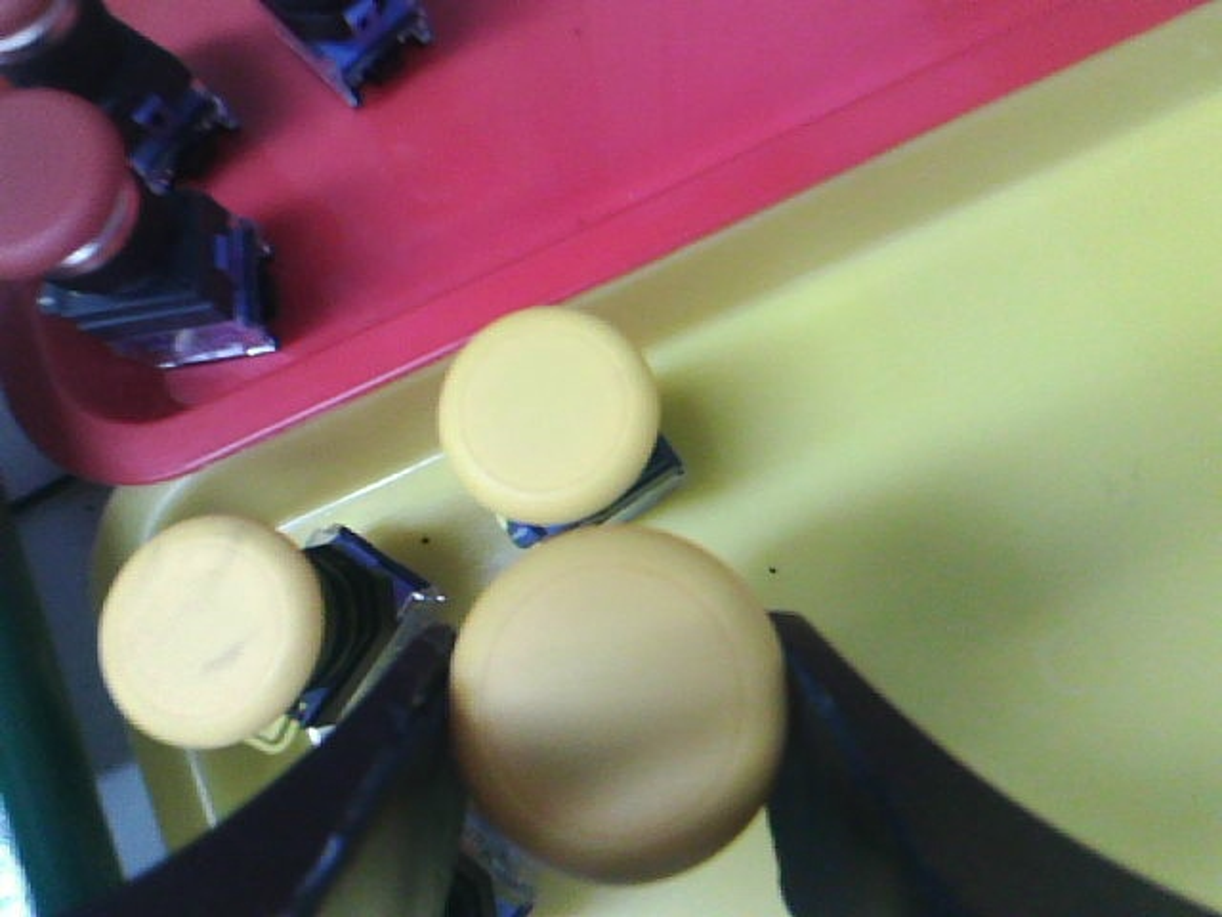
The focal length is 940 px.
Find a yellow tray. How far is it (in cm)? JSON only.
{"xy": [940, 373], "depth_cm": 23.4}
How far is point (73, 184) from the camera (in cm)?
17.8
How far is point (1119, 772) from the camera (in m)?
0.21
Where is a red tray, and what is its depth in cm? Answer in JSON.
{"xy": [545, 151], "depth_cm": 25.3}
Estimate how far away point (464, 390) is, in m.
0.16
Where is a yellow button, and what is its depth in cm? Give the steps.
Pixel: (617, 677)
Edge pixels: (617, 526), (617, 881)
Apparent span = 881 − 526 = 355 px
Physical span ≈ 3.6 cm
Depth = focal length × physical span / apparent span = 940 × 3.6 / 355 = 9.5 cm
